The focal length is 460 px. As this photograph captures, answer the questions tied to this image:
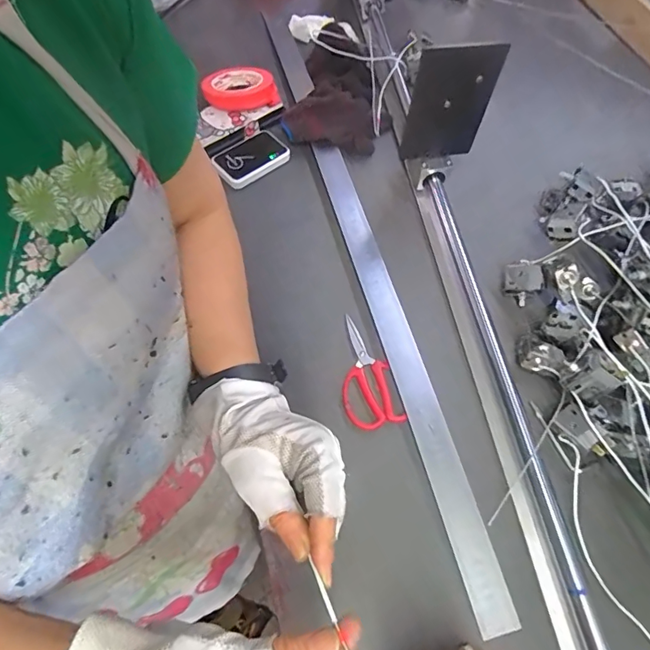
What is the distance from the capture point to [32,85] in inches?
7.26

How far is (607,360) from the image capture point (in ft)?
1.533

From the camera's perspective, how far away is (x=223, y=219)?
370 millimetres

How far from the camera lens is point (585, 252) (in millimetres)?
628

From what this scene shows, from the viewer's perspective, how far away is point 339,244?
611 mm

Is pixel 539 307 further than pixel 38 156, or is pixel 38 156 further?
pixel 539 307

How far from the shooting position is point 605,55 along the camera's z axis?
2.834ft

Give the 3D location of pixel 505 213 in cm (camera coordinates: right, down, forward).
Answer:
(27.4, -17.0, 70.6)

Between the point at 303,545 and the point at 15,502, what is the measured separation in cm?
15.1

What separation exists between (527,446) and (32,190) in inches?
18.21

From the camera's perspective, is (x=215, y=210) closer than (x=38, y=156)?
No

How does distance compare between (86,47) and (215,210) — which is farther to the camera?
(215,210)

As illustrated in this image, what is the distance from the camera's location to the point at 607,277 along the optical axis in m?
0.602

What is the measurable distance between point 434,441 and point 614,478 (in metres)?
0.192

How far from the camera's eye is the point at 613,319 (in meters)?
0.538

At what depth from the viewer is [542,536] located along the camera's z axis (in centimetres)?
44.6

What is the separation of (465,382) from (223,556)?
1.056ft

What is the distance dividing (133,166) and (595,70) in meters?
0.908

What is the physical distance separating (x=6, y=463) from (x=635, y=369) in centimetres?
53.3

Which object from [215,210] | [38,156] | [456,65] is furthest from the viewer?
[456,65]

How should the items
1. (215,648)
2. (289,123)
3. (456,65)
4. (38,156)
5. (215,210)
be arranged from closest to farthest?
(38,156) → (215,648) → (215,210) → (456,65) → (289,123)

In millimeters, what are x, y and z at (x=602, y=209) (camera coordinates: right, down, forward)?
(357, -149, 600)

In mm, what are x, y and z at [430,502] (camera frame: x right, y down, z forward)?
(104, 176, 459)
